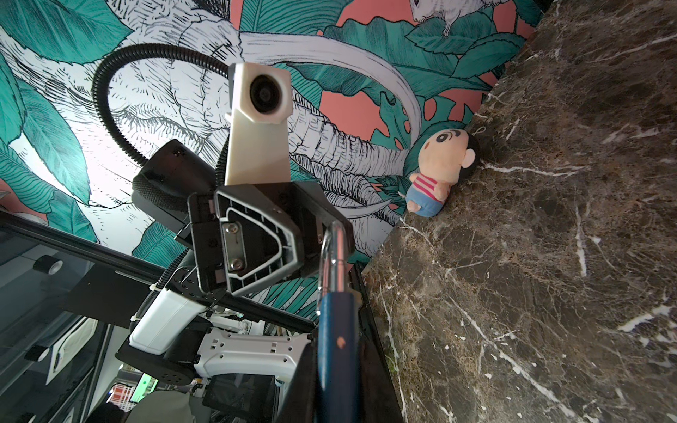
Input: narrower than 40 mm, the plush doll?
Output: no
